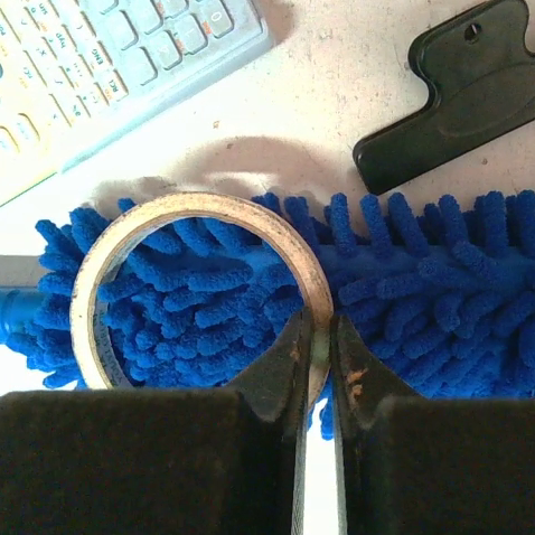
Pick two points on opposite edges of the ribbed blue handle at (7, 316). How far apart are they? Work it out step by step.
Actual span ~ 2.0 cm
Opposite edges: (7, 288), (7, 337)
Span in the image = 337 - 288 = 49 px
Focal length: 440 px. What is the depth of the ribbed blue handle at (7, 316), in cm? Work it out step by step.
Depth = focal length * actual span / span in the image = 440 * 2.0 / 49 = 18.0 cm
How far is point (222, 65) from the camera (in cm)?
15.4
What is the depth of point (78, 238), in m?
0.160
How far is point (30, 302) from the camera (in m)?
0.172
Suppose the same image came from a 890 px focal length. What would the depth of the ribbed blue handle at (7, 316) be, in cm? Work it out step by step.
Depth = focal length * actual span / span in the image = 890 * 2.0 / 49 = 36.3 cm
